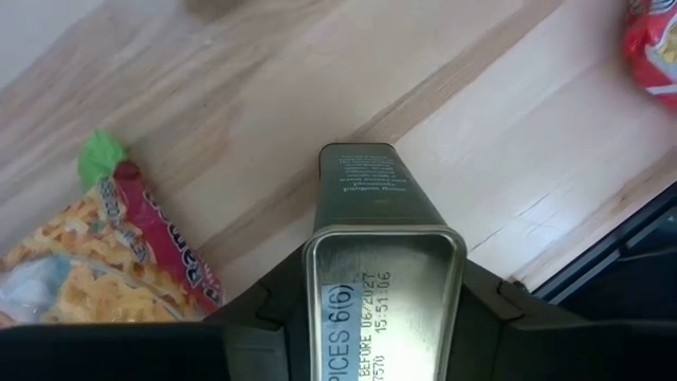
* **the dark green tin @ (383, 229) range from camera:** 68 mm
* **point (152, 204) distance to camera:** 120 mm
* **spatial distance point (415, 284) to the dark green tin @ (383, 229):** 14 mm
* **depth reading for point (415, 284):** 71 mm
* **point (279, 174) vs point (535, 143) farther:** Point (535, 143)
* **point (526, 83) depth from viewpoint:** 160 mm
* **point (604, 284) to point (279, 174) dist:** 212 mm
